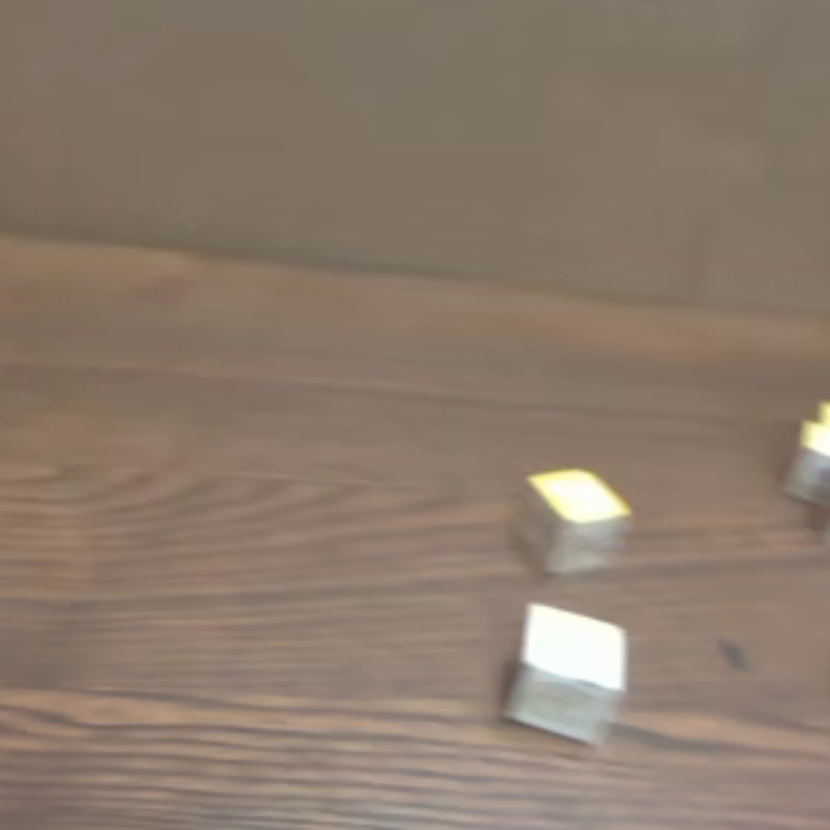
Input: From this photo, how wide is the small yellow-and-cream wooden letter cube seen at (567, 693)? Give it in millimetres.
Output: 34 mm
